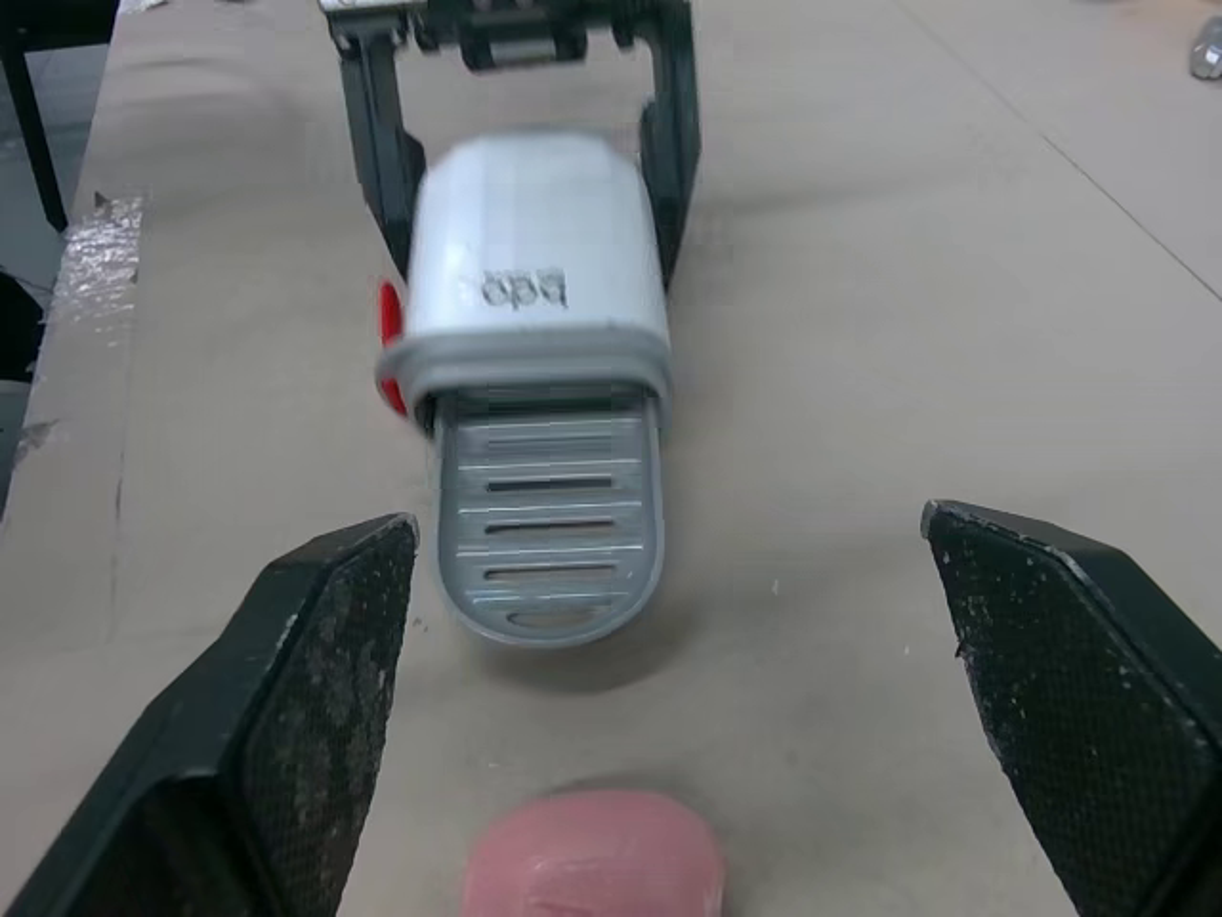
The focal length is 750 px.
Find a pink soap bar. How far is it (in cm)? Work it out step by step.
Location: (608, 851)
Endpoints: (474, 853), (718, 853)
Span in the image = 718 − 474 = 244 px
Actual span ≈ 4.7 cm
Distance = focal length × actual span ÷ span in the image = 750 × 4.7 ÷ 244 = 14.4 cm
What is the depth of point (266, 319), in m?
0.243
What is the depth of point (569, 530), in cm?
17.7
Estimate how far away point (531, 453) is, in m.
0.184
